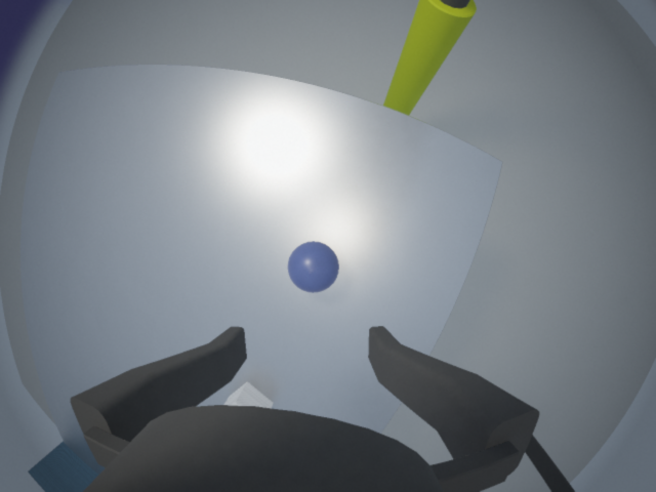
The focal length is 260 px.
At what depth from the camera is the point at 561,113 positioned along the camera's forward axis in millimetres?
1038

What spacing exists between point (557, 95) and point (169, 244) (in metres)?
2.10

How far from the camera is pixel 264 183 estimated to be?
0.31 m

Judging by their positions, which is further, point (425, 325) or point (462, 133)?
point (462, 133)

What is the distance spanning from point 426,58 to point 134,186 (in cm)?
55.6

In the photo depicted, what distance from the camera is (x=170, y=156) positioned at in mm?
310

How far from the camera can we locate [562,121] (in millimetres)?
1044

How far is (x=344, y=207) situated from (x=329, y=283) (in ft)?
0.30

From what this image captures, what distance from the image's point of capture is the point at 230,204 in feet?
1.02

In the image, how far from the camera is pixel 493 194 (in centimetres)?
29.0

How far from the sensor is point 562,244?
113.4 cm

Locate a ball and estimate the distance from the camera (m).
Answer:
[313, 267], 0.257 m

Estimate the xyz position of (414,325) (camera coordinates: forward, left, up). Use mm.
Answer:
(315, -112, -103)

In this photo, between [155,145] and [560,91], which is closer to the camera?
[155,145]

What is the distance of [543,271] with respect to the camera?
1160 millimetres

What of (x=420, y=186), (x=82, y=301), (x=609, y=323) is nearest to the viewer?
(x=420, y=186)

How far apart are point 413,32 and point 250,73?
300 mm

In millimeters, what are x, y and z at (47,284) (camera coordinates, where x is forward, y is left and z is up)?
(361, 676, -93)
